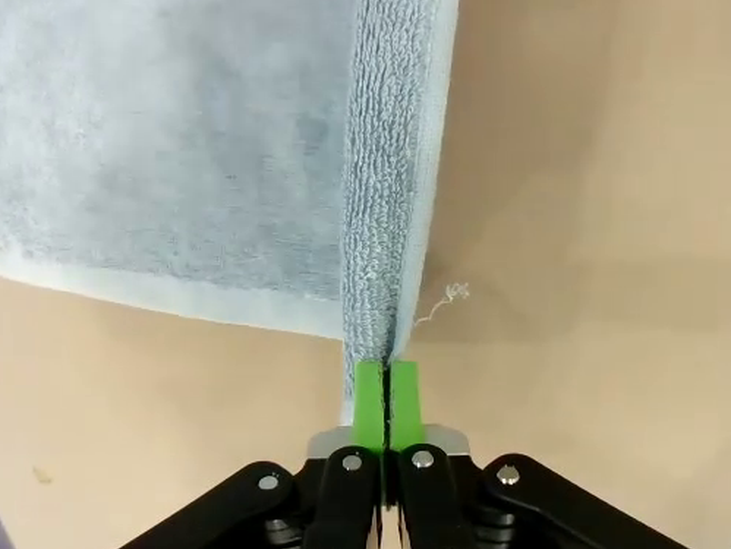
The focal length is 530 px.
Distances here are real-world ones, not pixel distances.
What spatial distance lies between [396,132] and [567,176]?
89mm

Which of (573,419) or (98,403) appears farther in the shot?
(98,403)

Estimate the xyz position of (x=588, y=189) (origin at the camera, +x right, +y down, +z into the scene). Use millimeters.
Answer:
(91, -35, 204)

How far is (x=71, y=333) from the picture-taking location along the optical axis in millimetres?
283

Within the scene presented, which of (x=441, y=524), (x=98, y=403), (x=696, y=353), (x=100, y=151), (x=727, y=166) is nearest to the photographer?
(x=441, y=524)

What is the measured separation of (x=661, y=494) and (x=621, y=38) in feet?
0.772

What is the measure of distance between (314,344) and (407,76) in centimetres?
14.2

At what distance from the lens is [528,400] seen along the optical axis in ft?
0.790

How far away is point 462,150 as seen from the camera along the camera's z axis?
8.22 inches

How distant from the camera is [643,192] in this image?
199mm

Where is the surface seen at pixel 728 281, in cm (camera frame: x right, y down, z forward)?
(16.5, 0.5, 20.3)

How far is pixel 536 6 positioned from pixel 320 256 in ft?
0.461

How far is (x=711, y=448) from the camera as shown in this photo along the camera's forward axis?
0.760ft

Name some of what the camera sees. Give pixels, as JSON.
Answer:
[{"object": "loose thread", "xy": [450, 296]}]

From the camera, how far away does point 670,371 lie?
223 millimetres

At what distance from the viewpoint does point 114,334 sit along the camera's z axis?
0.275 m

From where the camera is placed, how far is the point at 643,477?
24.5 cm

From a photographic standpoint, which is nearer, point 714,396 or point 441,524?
point 441,524
